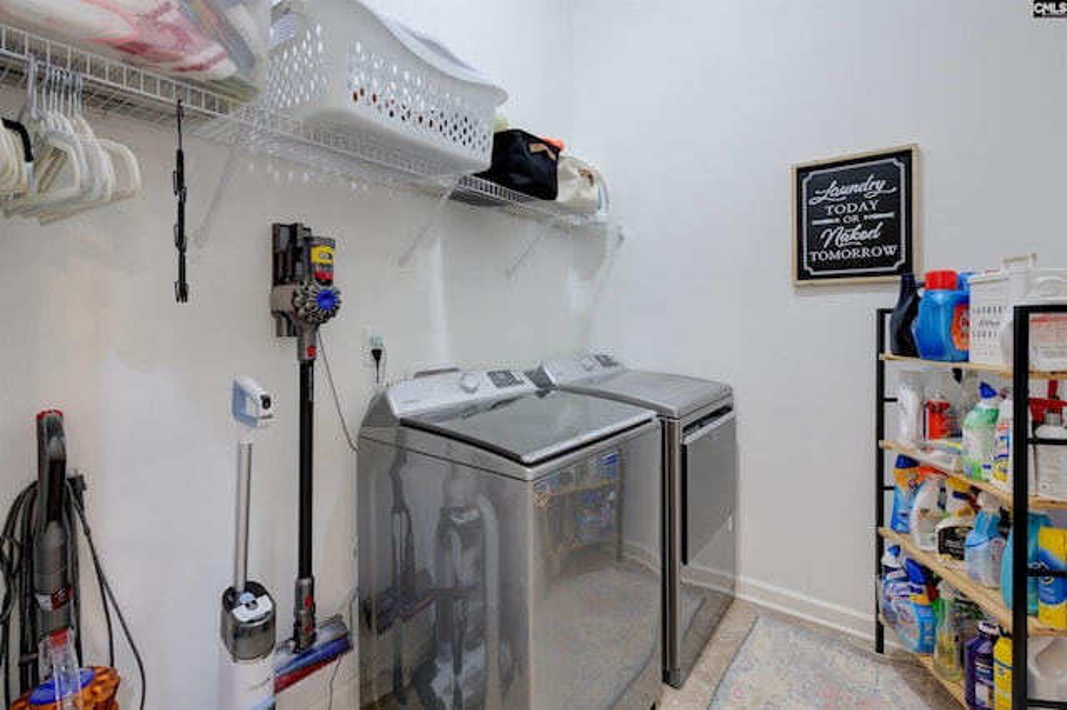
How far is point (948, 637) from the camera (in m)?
1.632
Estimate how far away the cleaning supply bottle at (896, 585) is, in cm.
182.2
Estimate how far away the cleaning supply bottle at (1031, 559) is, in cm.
133.5
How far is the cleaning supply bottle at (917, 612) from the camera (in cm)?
171.1
